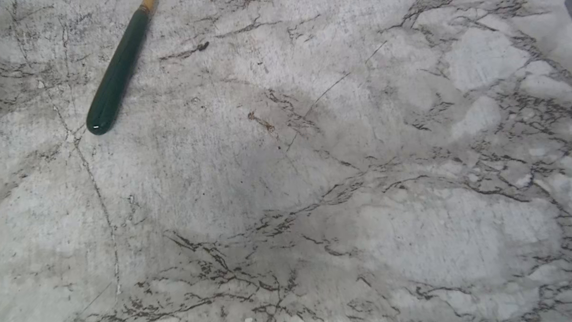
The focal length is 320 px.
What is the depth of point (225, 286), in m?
0.18
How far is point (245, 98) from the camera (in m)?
0.21
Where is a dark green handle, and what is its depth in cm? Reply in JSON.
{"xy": [107, 100], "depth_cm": 19.6}
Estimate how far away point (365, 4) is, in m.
0.23
